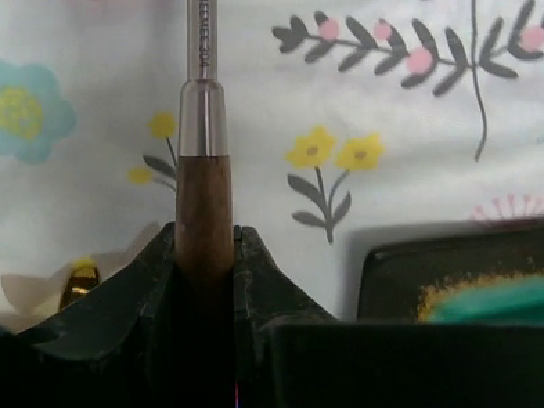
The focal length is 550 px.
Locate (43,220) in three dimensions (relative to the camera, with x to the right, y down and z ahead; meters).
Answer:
(-0.065, 0.005, 0.149)

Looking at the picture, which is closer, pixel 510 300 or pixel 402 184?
pixel 402 184

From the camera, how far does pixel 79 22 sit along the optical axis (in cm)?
12.7

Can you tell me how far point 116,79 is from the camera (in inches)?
5.31

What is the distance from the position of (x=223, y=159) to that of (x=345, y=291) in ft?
0.292

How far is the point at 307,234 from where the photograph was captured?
0.559ft

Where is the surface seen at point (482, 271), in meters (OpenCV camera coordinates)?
(0.065, 0.021, 0.174)

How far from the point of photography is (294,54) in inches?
5.61

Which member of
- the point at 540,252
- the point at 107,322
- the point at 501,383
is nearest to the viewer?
the point at 501,383

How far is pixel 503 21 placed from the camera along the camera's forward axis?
15.2cm

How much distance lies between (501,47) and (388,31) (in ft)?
0.115

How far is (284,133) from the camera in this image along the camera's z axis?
15.2 centimetres

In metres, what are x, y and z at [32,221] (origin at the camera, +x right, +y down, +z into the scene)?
(-0.068, 0.005, 0.149)

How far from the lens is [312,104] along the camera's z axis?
15.0cm

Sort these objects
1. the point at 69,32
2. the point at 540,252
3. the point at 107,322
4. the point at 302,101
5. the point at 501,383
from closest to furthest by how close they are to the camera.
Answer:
1. the point at 501,383
2. the point at 107,322
3. the point at 69,32
4. the point at 302,101
5. the point at 540,252

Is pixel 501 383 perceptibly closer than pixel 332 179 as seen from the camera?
Yes

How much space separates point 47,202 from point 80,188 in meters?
0.010

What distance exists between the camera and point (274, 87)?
0.145m

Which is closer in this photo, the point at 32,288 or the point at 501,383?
the point at 501,383

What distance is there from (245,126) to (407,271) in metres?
0.064

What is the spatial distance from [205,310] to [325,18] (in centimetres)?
8.2

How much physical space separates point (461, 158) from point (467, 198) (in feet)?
0.045

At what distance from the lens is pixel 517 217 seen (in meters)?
0.172
